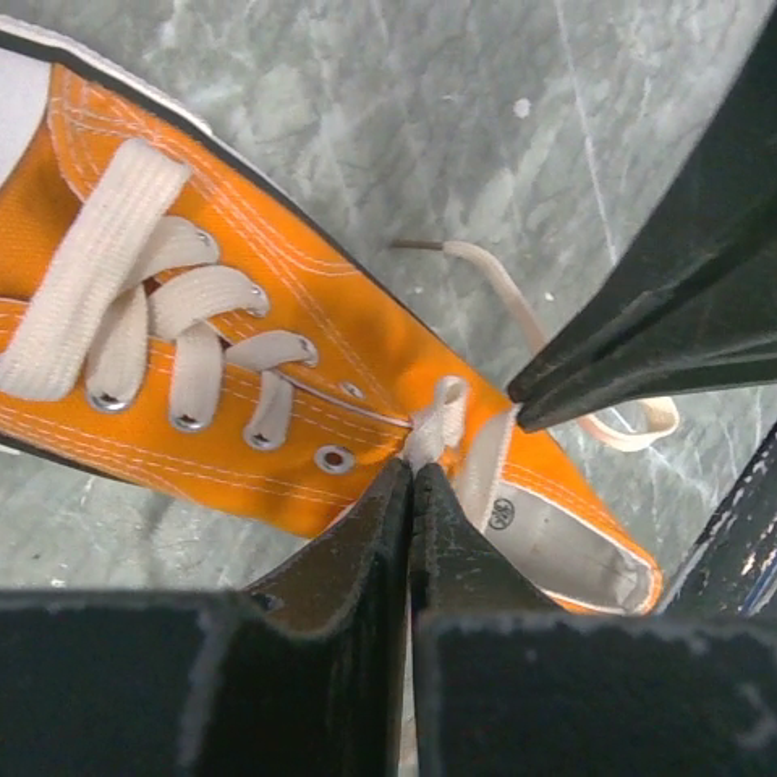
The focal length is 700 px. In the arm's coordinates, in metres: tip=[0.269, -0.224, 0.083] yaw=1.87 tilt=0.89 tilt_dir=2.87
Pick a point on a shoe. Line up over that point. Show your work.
Shoe: at (44, 271)
Where the gripper would land: (363, 449)
Gap right in the picture ≈ -0.065 m
Gap up in the picture ≈ 0.042 m
Picture right, in the arm's axes = (cos(yaw), sin(yaw)) = (cos(1.87), sin(1.87)) = (-0.295, 0.956)
Picture up, in the arm's axes = (-sin(yaw), cos(yaw)) = (-0.956, -0.295)
Move = gap right * picture right + gap up * picture up = -0.065 * (-0.295, 0.956) + 0.042 * (-0.956, -0.295) = (-0.021, -0.075) m
Goal = tip + move = (0.269, -0.224) + (-0.021, -0.075) = (0.248, -0.299) m
Distance to move = sqrt((-0.021)^2 + (-0.075)^2) = 0.078 m
Lined up before the move (within 0.02 m)? 0.078 >= 0.02, so no
